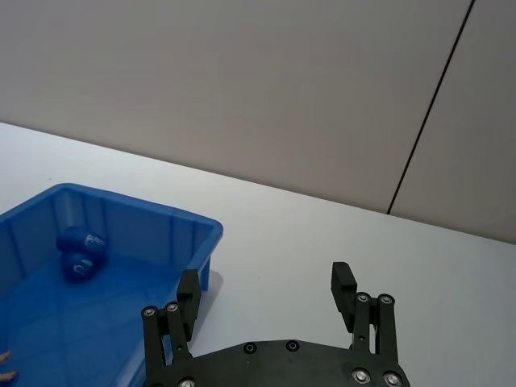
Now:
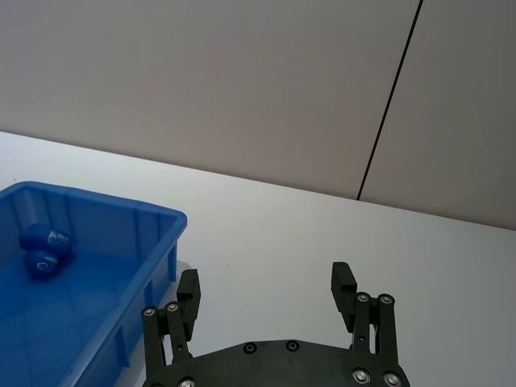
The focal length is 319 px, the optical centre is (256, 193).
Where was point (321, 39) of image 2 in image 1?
[360, 49]
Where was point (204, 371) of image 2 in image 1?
on the gripper
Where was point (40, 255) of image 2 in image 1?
[77, 258]
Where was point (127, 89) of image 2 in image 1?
[162, 94]
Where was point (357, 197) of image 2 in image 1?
[388, 212]
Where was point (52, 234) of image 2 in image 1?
[89, 237]
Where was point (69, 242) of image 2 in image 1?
[104, 246]
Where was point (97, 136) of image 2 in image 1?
[129, 140]
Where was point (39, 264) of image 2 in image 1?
[75, 267]
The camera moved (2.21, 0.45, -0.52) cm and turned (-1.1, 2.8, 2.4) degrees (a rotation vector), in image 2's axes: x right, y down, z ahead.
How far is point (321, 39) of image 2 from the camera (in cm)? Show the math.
In image 1: (360, 49)
Lens distortion: small
Without the rotation = (360, 49) rotated by (1.1, -2.8, -2.4) degrees = (338, 40)
Shift in x = 338 - 321 = 17 px
Pixels from centre = 338 - 256 = 82 px
Depth = (focal length * move right - pixels from centre * move ahead) / shift = (319 * 2.21 - 82 * (-0.52)) / 17 = (704.99 - (-42.64)) / 17 = 747.63 / 17 = 44.0 cm
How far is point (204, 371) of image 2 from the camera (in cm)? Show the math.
In image 1: it moves with the camera, so can't triangulate
Depth by eye ~ 10.4 cm
